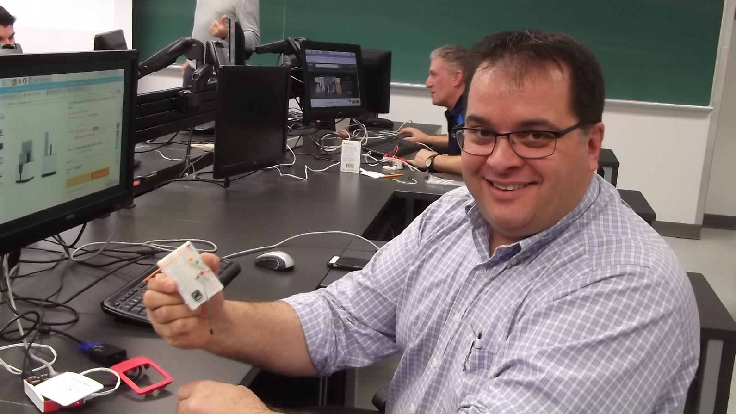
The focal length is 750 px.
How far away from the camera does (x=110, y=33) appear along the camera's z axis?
111 inches

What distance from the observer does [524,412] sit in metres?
1.01

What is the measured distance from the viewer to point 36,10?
5614 millimetres

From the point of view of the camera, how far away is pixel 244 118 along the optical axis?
8.77 feet

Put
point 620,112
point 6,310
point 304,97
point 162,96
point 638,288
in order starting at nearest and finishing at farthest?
point 638,288 → point 6,310 → point 162,96 → point 304,97 → point 620,112

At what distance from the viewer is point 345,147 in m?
3.16

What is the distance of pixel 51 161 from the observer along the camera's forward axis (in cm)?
146

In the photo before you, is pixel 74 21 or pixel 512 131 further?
pixel 74 21

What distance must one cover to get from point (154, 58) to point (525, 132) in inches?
79.9

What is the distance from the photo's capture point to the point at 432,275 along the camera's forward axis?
1416 mm

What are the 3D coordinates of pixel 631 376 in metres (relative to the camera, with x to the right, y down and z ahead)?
(0.35, 0.23, 1.02)

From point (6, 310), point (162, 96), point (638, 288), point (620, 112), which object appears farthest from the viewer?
point (620, 112)

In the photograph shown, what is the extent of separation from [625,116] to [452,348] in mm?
4451

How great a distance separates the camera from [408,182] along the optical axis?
3.02m

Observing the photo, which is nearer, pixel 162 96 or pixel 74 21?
pixel 162 96

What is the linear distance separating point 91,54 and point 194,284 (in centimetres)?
62

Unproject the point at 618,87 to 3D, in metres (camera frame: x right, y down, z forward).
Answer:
(1.75, -0.84, 5.34)

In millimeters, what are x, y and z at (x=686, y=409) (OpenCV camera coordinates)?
(718, 457, 1721)

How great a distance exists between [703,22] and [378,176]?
10.5 feet

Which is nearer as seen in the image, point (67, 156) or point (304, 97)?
point (67, 156)

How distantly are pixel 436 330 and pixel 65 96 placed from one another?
2.80ft

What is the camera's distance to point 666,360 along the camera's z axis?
41.4 inches

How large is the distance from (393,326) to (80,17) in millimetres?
4946
